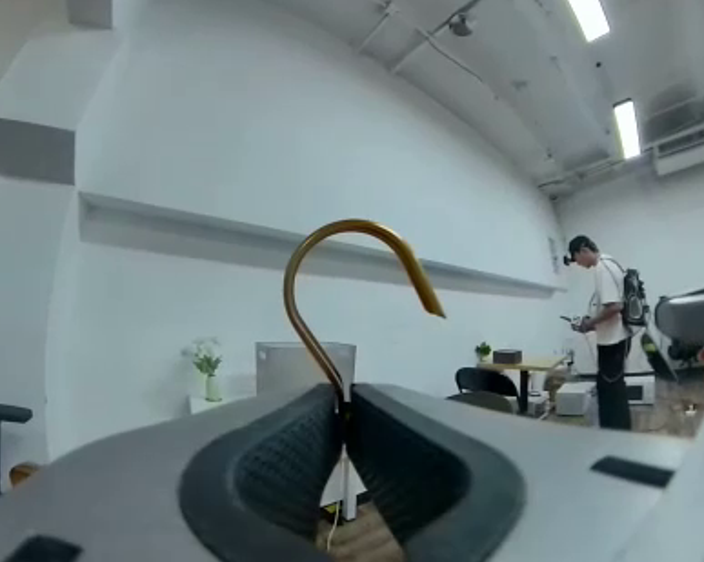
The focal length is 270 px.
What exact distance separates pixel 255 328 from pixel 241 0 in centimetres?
207.1

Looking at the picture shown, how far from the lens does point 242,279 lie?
1208mm

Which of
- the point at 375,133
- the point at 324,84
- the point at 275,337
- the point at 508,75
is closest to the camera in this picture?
the point at 275,337

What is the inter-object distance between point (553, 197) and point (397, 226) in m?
4.463

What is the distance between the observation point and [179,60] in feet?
3.065

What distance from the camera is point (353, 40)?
1.697m

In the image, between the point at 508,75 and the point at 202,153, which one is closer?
the point at 202,153

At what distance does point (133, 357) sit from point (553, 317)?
4829 mm

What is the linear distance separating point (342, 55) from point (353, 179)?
3.654ft

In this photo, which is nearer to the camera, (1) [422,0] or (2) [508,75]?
(1) [422,0]

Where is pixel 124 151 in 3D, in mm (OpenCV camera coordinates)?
(-893, -482, 798)

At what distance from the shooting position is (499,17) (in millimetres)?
1512

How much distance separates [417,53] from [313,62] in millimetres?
1003

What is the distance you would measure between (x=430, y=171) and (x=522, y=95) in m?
1.793

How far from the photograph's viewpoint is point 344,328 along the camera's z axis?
1.508m

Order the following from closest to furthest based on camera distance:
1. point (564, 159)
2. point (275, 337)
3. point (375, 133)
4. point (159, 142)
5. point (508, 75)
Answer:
point (159, 142) → point (275, 337) → point (375, 133) → point (508, 75) → point (564, 159)

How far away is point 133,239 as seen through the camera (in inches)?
36.86

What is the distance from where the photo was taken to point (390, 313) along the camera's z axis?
1.725 meters

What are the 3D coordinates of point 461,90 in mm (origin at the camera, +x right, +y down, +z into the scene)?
(1092, -1819, 2183)

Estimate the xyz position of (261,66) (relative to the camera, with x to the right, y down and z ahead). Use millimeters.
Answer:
(-510, -1203, 1213)

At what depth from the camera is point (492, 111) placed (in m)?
2.434

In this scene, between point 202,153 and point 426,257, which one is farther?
point 426,257

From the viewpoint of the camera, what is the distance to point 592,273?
3796 millimetres
